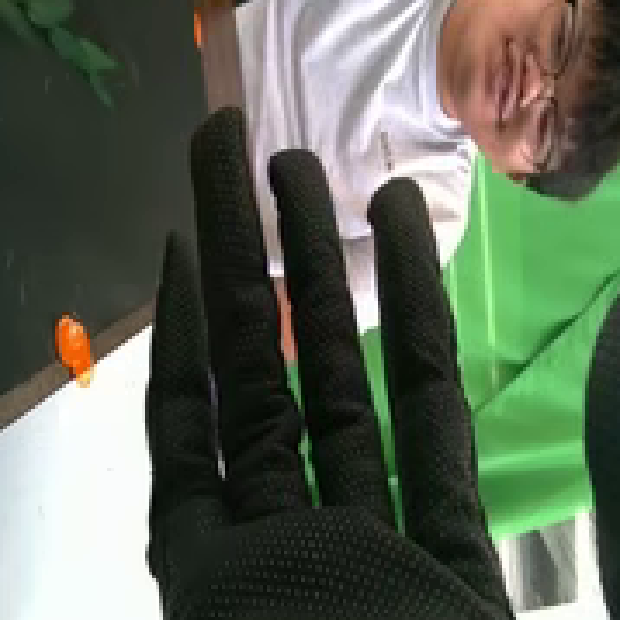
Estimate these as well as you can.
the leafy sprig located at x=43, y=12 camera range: 19 centimeters.
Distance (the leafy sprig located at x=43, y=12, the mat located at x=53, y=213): 5 centimeters.
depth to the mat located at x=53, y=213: 18 centimeters.
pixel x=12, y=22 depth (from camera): 17 centimeters.
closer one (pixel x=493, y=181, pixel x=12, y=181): Pixel x=12, y=181.
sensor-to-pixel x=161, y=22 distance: 30 centimeters.
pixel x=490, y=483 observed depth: 138 centimeters.
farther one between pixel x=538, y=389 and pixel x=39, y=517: Pixel x=538, y=389.
